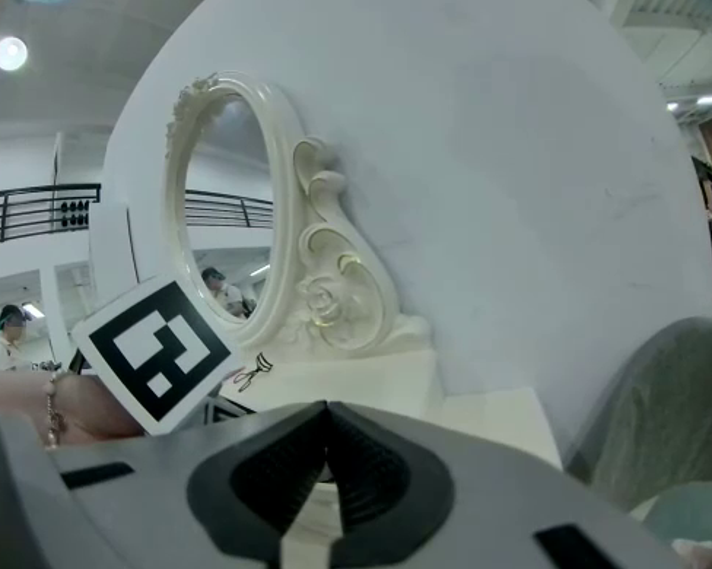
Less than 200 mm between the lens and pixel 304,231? No.
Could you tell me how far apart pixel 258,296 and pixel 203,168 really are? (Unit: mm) About 405 mm.
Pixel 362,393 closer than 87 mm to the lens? No.
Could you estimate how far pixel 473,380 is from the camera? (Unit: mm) About 274 mm.
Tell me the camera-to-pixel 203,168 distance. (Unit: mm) About 473 mm.
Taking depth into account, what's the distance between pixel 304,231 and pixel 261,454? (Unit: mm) About 289 mm.
